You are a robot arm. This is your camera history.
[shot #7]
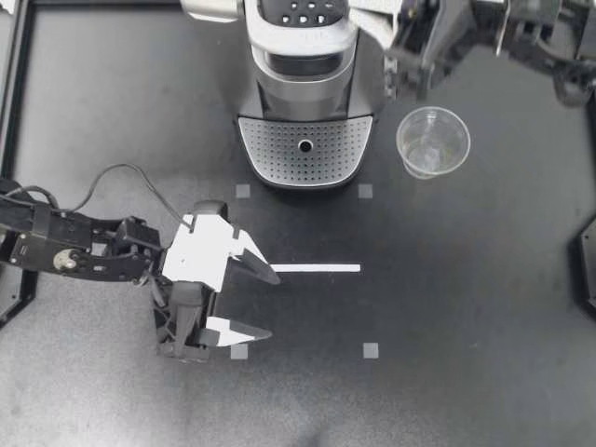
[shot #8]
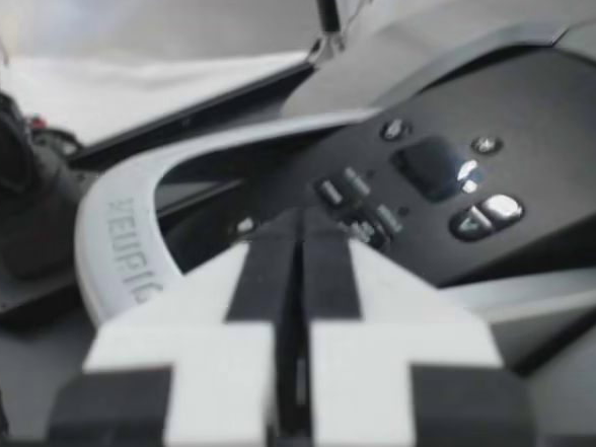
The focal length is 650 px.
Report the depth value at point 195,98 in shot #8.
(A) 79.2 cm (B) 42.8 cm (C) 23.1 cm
A
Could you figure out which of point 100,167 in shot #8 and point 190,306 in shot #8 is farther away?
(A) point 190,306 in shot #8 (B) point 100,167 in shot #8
B
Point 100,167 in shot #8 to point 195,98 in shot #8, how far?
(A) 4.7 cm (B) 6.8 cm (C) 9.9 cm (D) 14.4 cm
D
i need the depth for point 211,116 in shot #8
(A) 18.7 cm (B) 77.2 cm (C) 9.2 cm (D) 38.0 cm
B
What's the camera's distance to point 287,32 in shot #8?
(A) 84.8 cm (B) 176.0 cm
A
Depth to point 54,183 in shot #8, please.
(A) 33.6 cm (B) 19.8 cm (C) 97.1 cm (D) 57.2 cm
D
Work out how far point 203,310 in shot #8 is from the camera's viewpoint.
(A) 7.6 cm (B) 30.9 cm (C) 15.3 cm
A
